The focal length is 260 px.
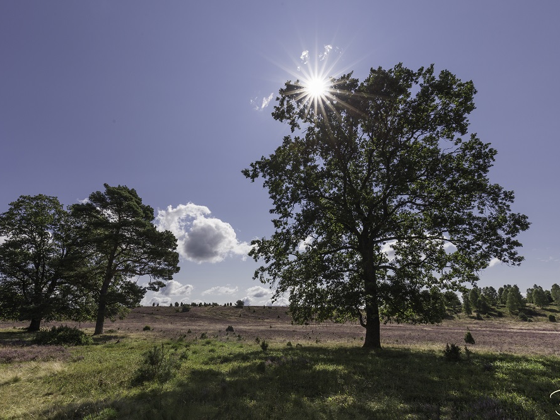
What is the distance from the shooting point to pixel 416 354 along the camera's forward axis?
14.1m

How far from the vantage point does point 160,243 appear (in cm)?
2603

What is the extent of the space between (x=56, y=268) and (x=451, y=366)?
32.6 metres

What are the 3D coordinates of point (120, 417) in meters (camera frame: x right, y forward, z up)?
(-3.76, 5.95, -4.90)

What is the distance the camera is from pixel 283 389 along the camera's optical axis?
8194mm

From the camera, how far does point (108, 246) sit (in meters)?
24.6

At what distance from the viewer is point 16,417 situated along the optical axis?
5913 millimetres

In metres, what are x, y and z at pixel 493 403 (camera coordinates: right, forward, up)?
(5.10, 6.45, -4.63)

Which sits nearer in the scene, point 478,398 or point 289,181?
point 478,398

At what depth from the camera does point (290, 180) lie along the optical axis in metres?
16.2

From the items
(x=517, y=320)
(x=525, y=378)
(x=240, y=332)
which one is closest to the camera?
(x=525, y=378)

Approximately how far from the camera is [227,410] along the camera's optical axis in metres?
6.44

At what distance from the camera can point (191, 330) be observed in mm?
36406

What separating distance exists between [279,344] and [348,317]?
640 centimetres

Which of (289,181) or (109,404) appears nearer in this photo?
(109,404)

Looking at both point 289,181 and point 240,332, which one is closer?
point 289,181

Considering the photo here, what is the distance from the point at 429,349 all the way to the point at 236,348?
12721mm

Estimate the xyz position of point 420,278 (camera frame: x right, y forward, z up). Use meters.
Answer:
(8.97, 17.05, -4.38)

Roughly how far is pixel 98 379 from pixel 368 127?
17802 millimetres

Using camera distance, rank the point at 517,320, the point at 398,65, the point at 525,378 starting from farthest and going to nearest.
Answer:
the point at 517,320 > the point at 398,65 > the point at 525,378

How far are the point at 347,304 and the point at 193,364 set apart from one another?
8678mm

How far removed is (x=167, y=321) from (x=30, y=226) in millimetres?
33286

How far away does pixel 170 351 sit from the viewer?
15.7m
